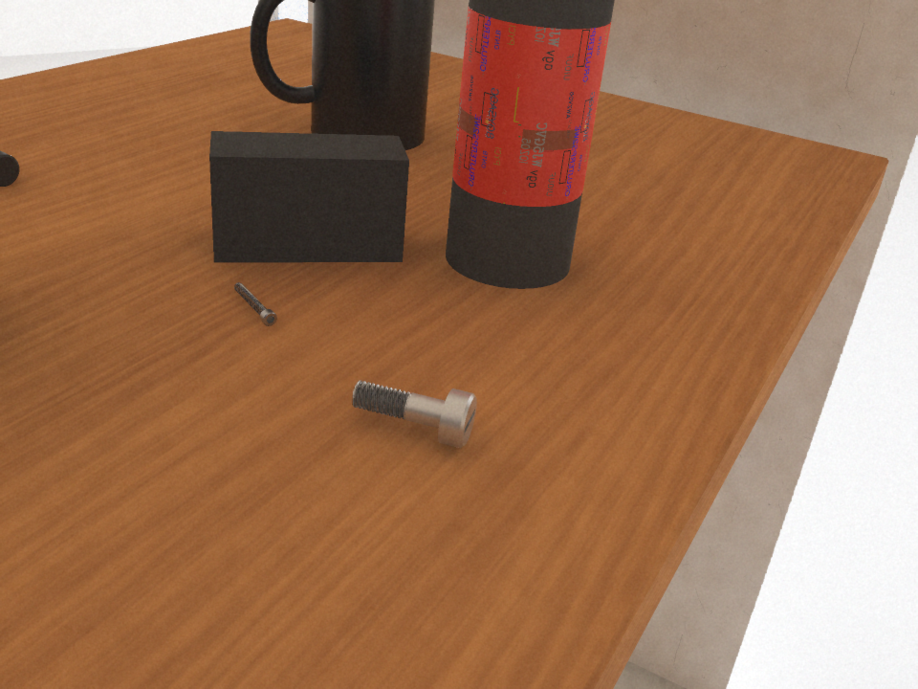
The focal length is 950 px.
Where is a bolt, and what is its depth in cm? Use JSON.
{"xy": [422, 410], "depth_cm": 31.9}
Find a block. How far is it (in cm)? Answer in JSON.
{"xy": [307, 197], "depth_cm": 41.9}
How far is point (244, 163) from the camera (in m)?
0.405
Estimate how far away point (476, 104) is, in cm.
39.9
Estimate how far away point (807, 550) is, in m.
1.215
